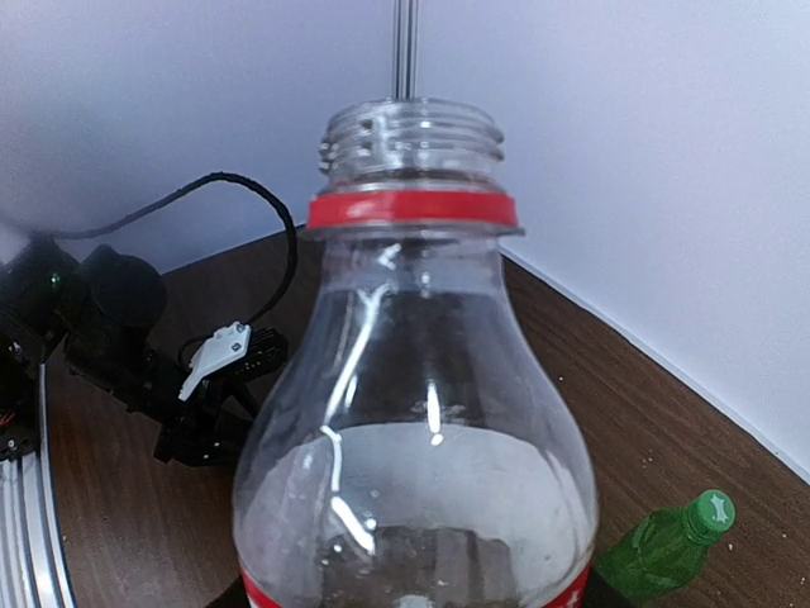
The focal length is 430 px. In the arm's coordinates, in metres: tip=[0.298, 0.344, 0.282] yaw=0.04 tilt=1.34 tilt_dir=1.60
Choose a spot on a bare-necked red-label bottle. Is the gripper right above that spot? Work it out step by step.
Bare-necked red-label bottle: pixel (417, 418)
Where the gripper would land: (418, 531)
Error right in the picture ≈ -0.002 m
Error up in the picture ≈ -0.001 m
Picture right, in the arm's axes = (cos(yaw), sin(yaw)) = (cos(0.04), sin(0.04)) = (0.999, 0.040)
Picture up, in the arm's axes = (-sin(yaw), cos(yaw)) = (-0.040, 0.999)
Move = error right * picture right + error up * picture up = -0.002 * (0.999, 0.040) + (-0.001) * (-0.040, 0.999) = (-0.002, -0.001) m
New position = tip + move = (0.298, 0.344) + (-0.002, -0.001) = (0.296, 0.343) m
Length of the move = sqrt((-0.002)^2 + (-0.001)^2) = 0.002 m
Lined up (within 0.02 m)? 0.002 < 0.02, so yes
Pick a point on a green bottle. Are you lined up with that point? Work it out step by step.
Green bottle: pixel (658, 552)
Where the gripper would land: (418, 531)
Error right in the picture ≈ 0.163 m
Error up in the picture ≈ 0.030 m (measured parallel to the ground, though from here the point appears below the landing spot)
Picture right, in the arm's axes = (cos(yaw), sin(yaw)) = (cos(0.04), sin(0.04)) = (0.999, 0.040)
Picture up, in the arm's axes = (-sin(yaw), cos(yaw)) = (-0.040, 0.999)
Move = error right * picture right + error up * picture up = 0.163 * (0.999, 0.040) + 0.030 * (-0.040, 0.999) = (0.162, 0.036) m
New position = tip + move = (0.298, 0.344) + (0.162, 0.036) = (0.460, 0.380) m
Length of the move = sqrt(0.162^2 + 0.036^2) = 0.166 m
Lined up (within 0.02 m)? 0.166 >= 0.02, so no
